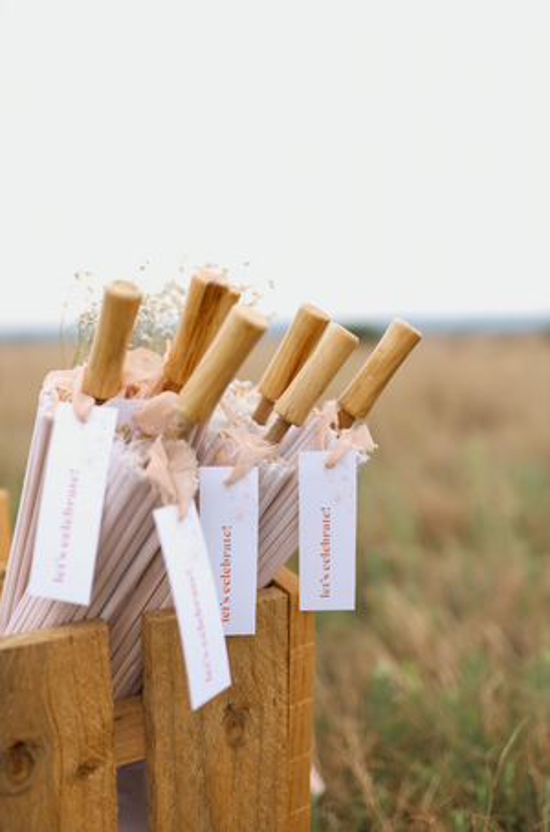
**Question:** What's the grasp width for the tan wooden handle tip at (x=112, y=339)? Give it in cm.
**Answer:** 2.3 centimeters

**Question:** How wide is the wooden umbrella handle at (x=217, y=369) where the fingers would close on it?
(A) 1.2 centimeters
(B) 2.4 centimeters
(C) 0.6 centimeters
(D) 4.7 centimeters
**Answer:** (B)

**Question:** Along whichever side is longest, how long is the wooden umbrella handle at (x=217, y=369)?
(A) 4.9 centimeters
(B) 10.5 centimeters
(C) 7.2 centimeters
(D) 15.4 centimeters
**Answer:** (B)

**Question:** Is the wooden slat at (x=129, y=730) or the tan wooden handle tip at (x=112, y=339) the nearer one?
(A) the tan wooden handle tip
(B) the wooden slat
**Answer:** (A)

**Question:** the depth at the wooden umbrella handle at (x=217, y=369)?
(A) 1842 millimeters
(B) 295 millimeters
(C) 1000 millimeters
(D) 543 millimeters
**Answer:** (D)

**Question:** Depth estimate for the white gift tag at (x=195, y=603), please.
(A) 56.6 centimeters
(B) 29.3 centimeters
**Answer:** (A)

